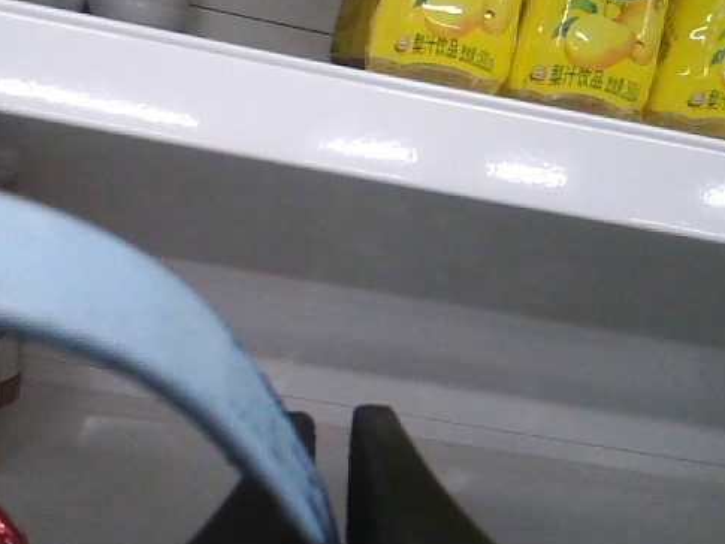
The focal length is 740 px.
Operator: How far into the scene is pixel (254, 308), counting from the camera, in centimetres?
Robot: 62.1 centimetres from the camera.
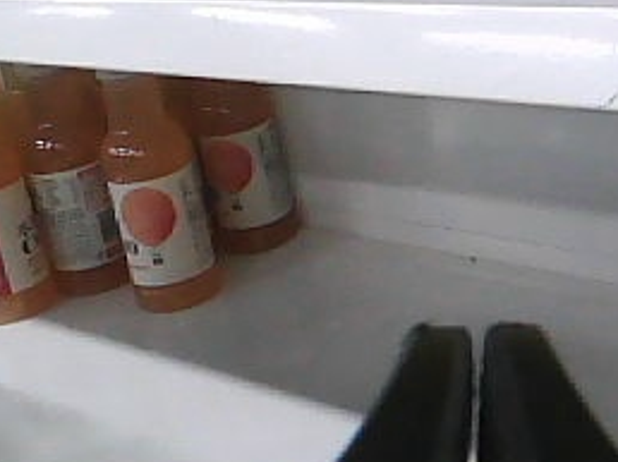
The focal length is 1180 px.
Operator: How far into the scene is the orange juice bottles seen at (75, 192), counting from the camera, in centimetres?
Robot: 93.9 centimetres from the camera.
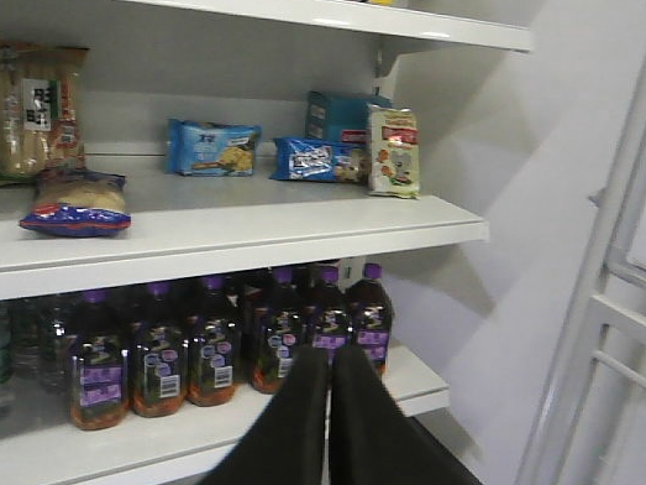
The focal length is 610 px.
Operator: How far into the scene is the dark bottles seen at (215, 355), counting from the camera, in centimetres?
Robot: 90.4 centimetres from the camera.
